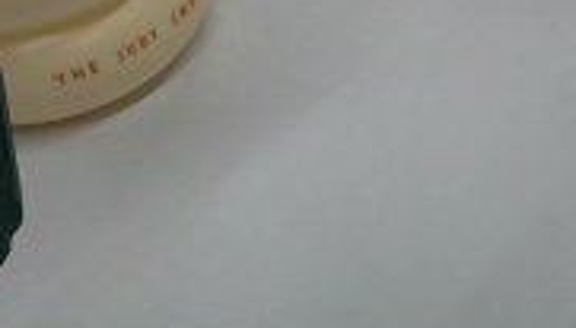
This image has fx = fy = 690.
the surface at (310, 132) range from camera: 19.4 centimetres
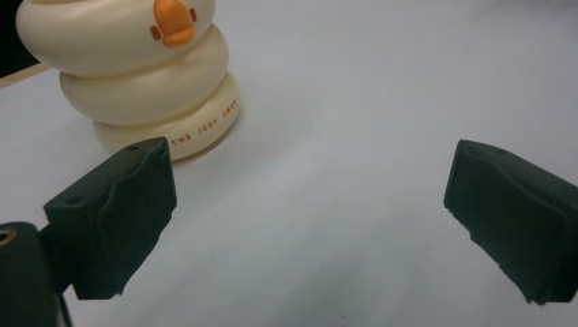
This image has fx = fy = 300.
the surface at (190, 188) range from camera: 18.1 centimetres
